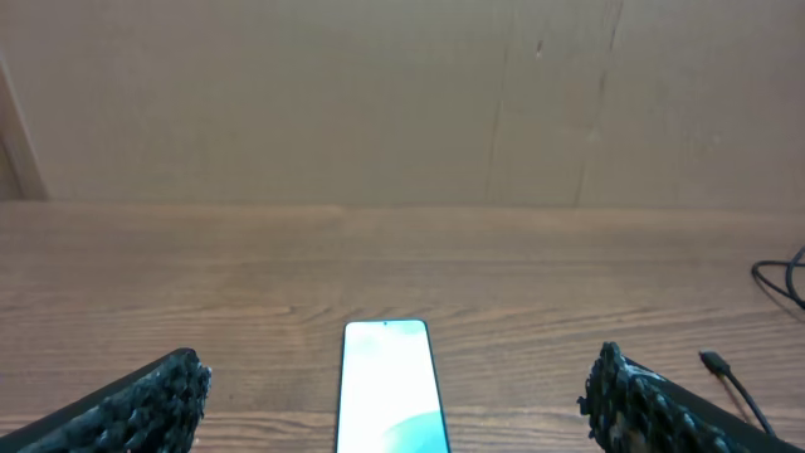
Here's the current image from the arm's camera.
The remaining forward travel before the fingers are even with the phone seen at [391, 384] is 15.7 cm.
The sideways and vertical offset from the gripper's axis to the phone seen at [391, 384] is 0.9 cm to the left and 17.4 cm down.
